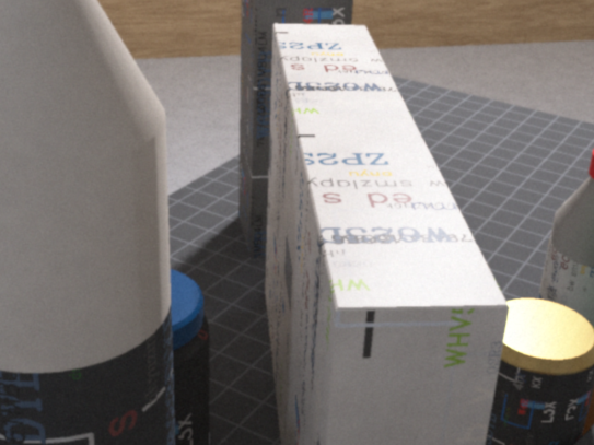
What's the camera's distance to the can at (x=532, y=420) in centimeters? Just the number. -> 38.8
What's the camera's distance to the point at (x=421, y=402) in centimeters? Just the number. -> 31.6
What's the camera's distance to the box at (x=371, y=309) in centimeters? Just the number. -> 29.5
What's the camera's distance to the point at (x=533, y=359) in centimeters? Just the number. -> 37.8
